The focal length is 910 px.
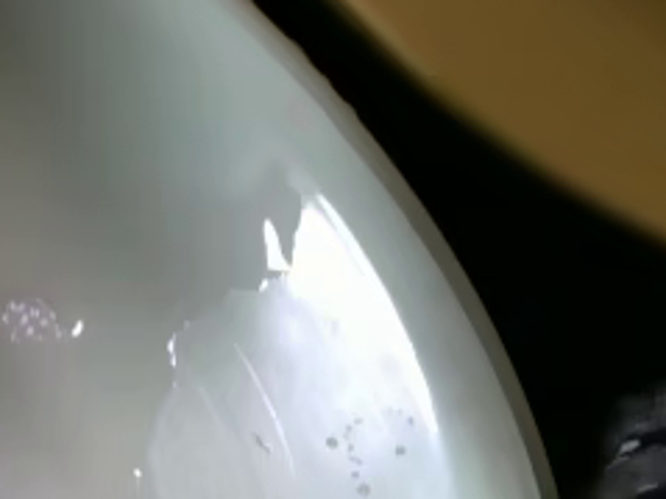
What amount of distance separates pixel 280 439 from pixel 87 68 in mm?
47

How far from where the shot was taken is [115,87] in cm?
10.5

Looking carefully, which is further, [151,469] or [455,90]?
[151,469]

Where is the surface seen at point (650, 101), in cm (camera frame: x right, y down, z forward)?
(3.2, -1.5, 8.8)

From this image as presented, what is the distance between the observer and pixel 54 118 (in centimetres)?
10.9

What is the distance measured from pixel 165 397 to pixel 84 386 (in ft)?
0.03

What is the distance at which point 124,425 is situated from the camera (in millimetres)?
120

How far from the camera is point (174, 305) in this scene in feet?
0.37

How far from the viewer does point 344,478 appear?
0.11 metres

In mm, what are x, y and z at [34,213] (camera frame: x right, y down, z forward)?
(-33, -4, 115)

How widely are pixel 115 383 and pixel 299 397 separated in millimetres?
24

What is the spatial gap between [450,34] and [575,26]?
1.3 cm

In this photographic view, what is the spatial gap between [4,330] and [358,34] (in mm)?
58

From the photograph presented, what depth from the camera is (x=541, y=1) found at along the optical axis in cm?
8.8

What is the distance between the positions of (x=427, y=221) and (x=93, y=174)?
38 millimetres

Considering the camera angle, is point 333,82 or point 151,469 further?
point 151,469

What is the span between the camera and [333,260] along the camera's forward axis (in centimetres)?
10.3

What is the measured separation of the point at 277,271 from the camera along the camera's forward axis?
107mm

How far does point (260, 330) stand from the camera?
11.0 cm

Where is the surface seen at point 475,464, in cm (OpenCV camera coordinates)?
(1.6, 2.5, 10.3)
